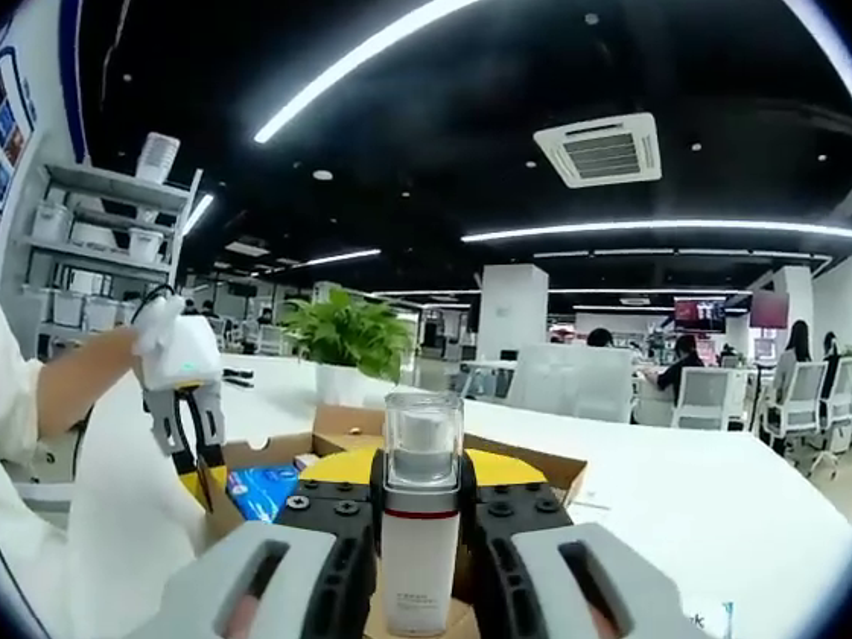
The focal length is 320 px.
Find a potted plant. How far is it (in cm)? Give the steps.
Pixel: (349, 335)
Opposite edges: (311, 359), (398, 321)
Size in the image = √((398 - 311)² + (359 - 321)²) = 95 px
True size ≈ 25.9 cm
Distance from the camera = focal length · true size / size in the image = 320 · 25.9 / 95 = 87.2 cm
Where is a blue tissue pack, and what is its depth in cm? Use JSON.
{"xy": [257, 490], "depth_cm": 24.3}
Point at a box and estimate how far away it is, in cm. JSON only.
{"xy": [343, 429], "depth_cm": 40.4}
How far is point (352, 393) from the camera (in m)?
0.838
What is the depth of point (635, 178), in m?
2.102
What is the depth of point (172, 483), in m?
0.275
